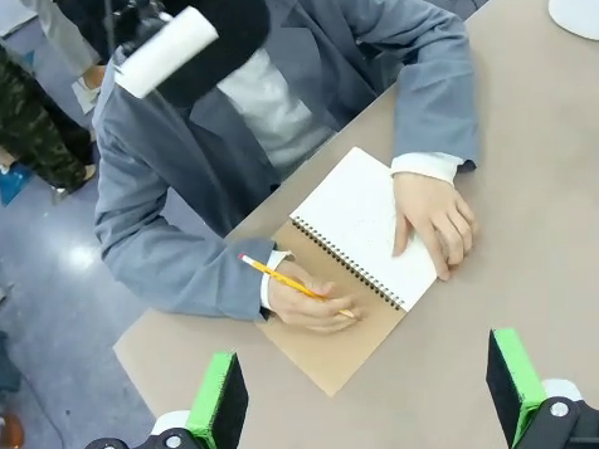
Is pixel (436,426) nearer to the point the photo was taken from than pixel (422,165)? Write 1 for yes and 0 for no. 1
Is pixel (379,196) nearer to the point the photo was taken from than pixel (77,196)? Write 1 for yes and 0 for no. 1
Is pixel (381,443) nearer to the point the photo was taken from than pixel (341,244)? Write 1 for yes and 0 for no. 1
depth from camera for pixel (534,136)
I need it in millimeters. 572
